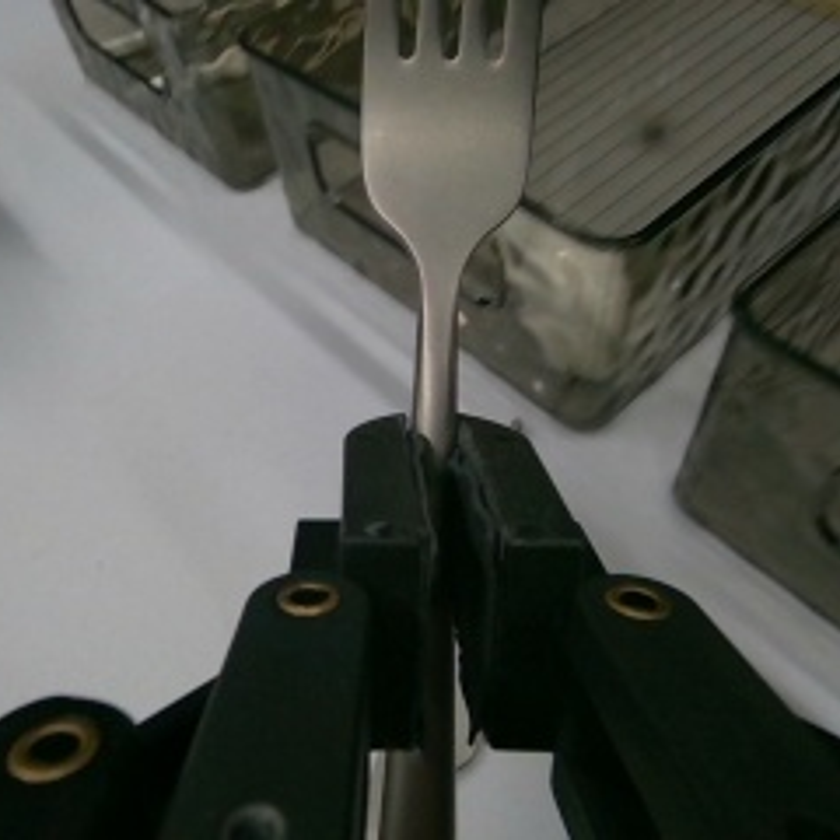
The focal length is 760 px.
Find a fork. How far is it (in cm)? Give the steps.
Position in the image: (449, 103)
Endpoints: (435, 456), (451, 57)
Span in the image = sqrt((451 - 435)^2 + (456 - 57)^2) = 399 px
Physical span: about 4.9 cm
Distance = focal length * physical span / span in the image = 760 * 4.9 / 399 = 9.3 cm
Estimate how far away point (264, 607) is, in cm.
6.6
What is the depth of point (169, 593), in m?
0.220
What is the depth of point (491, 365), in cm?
24.0
